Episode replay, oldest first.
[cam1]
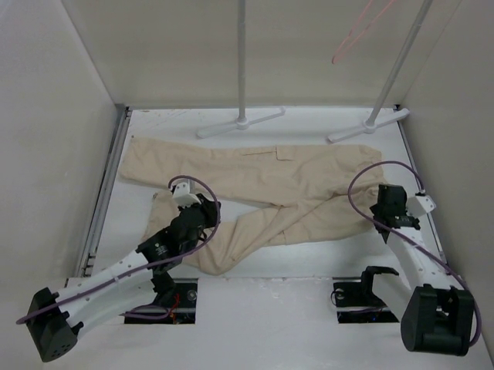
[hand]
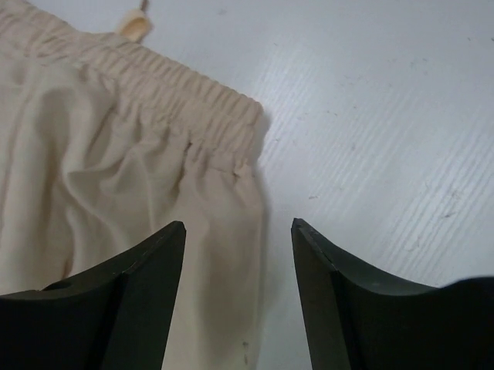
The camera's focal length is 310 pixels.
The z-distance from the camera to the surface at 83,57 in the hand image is 0.22m.
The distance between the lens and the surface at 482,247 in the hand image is 0.17m.
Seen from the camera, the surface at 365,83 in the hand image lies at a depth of 0.18m.
